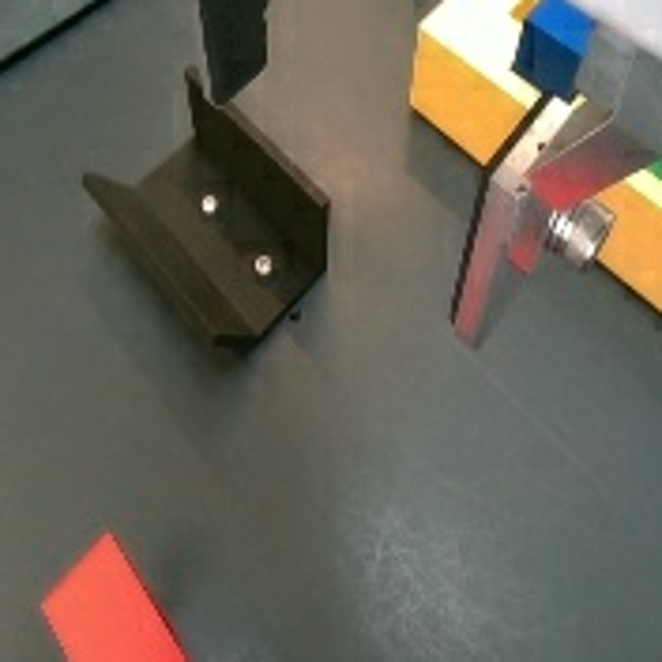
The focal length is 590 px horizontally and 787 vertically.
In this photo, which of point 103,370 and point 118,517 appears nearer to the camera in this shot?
point 118,517

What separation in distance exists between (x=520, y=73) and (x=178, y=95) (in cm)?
23.6

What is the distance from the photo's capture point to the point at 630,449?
0.32 metres

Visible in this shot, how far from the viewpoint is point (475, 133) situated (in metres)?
0.38

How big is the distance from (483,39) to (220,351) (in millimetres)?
219

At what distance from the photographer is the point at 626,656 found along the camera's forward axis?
0.28 metres

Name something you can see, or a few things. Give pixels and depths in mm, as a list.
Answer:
- fixture (223, 238): 359 mm
- board (648, 253): 333 mm

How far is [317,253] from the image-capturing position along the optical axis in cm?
34.3

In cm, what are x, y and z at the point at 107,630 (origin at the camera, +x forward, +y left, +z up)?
(21.2, 8.1, -8.1)

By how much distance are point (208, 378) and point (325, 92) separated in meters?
0.19

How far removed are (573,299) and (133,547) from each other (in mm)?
268

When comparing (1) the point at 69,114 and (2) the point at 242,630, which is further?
(1) the point at 69,114

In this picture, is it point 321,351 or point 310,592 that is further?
point 321,351

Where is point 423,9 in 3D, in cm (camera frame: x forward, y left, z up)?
(46.2, -7.3, 19.3)

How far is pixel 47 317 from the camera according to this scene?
34.2 centimetres

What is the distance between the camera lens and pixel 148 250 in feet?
1.05

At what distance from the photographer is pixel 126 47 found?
0.44 metres

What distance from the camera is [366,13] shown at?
0.46m
